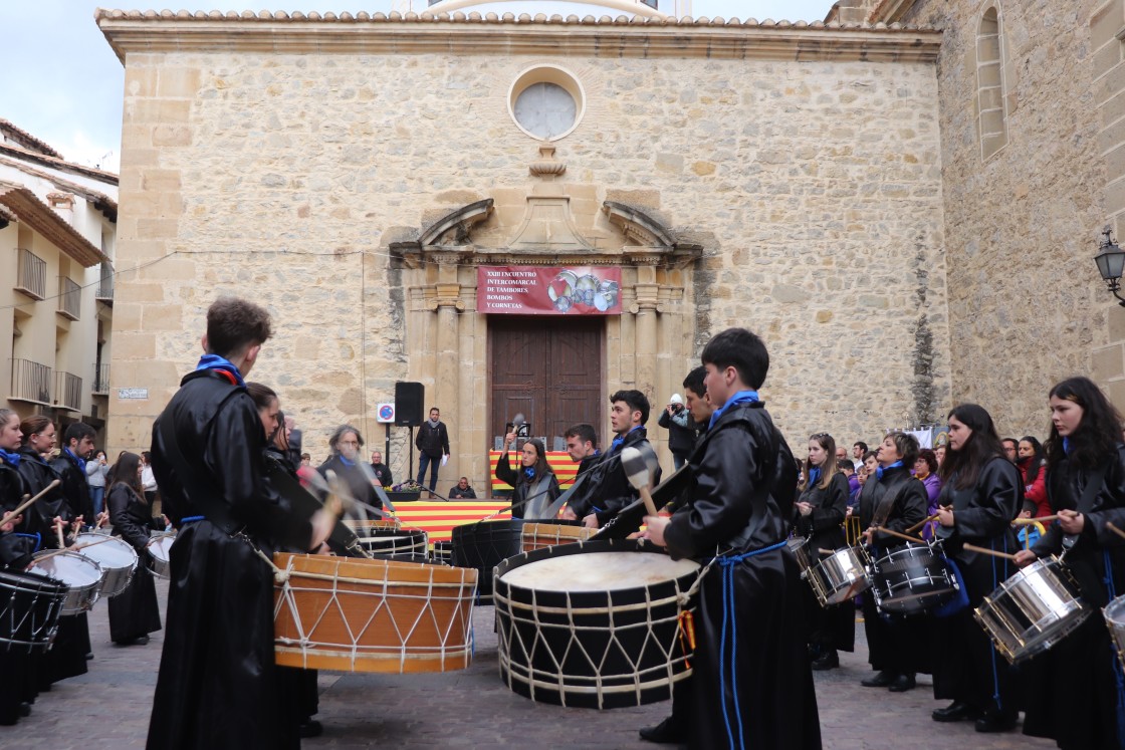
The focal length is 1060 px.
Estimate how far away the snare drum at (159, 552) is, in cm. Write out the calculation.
Edge pixels: (163, 531), (156, 577)
Actual span ~ 35.9 cm
Apparent span = sqrt((163 - 156)**2 + (577 - 531)**2) = 47 px
Depth = focal length * actual span / apparent span = 1060 * 35.9 / 47 = 809.7 cm
